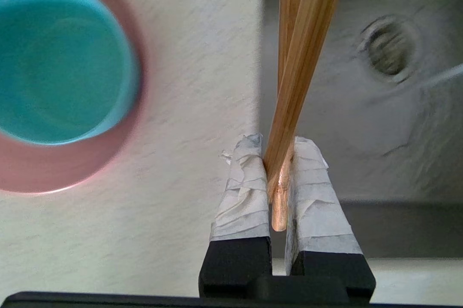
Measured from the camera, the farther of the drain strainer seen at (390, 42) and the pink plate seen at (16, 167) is the drain strainer.
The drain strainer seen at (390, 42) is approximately 4.7 inches in width.
